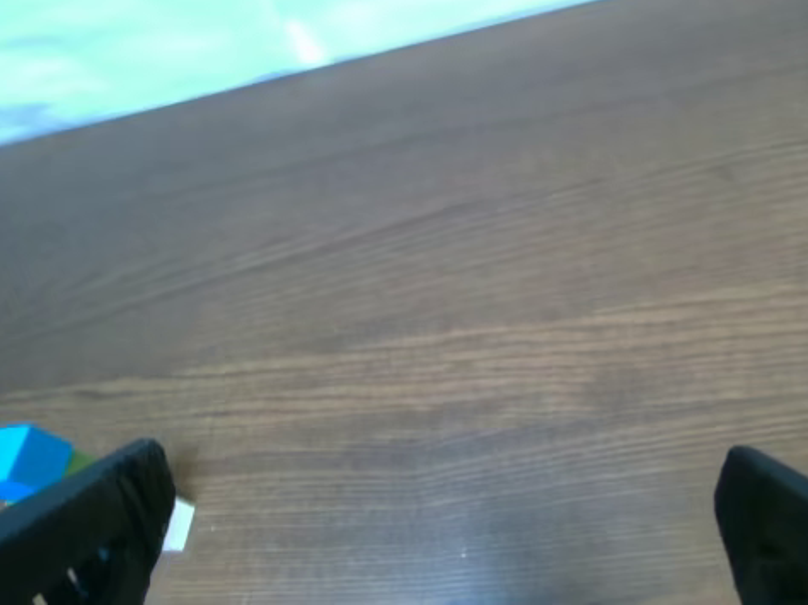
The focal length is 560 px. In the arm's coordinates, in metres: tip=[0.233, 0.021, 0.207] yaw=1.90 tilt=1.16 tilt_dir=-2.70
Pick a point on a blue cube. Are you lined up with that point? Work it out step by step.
Blue cube: pixel (21, 457)
Where the gripper would land if lowered vertically: below the picture
Offset right in the picture ≈ -0.214 m
Offset up in the picture ≈ 0.053 m
Picture right, in the arm's axes = (cos(yaw), sin(yaw)) = (cos(1.90), sin(1.90)) = (-0.323, 0.946)
Picture up, in the arm's axes = (-sin(yaw), cos(yaw)) = (-0.946, -0.323)
Move = offset right · picture right + offset up · picture up = -0.214 · (-0.323, 0.946) + 0.053 · (-0.946, -0.323) = (0.019, -0.220) m
Goal = tip + move = (0.233, 0.021) + (0.019, -0.220) = (0.252, -0.199) m
Length of the move = √(0.019² + (-0.220)²) = 0.221 m
Lined up (within 0.02 m)? 0.221 ≥ 0.02, so no
